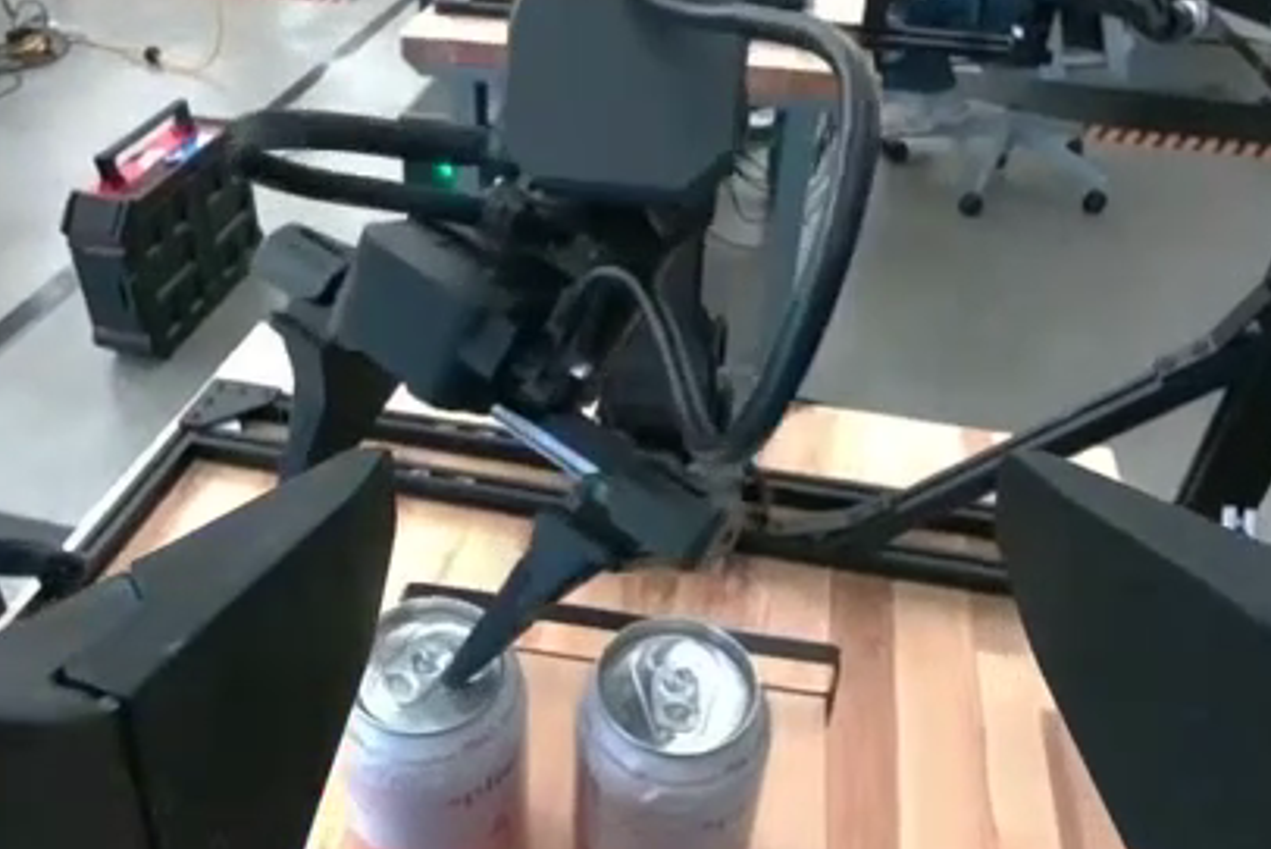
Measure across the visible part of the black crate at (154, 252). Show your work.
Real span ≈ 43.6 cm
Opposite edges: (95, 167), (223, 295)
Span in pixels = √((223 - 95)² + (295 - 167)²) = 181 px
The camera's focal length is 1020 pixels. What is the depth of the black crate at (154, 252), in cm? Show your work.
Distance = focal length × real span / span in pixels = 1020 × 43.6 / 181 = 245.7 cm
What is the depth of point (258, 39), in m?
4.076
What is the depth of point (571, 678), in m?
0.470
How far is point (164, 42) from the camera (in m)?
4.049
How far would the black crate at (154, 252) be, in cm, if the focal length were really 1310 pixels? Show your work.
Distance = focal length × real span / span in pixels = 1310 × 43.6 / 181 = 315.6 cm
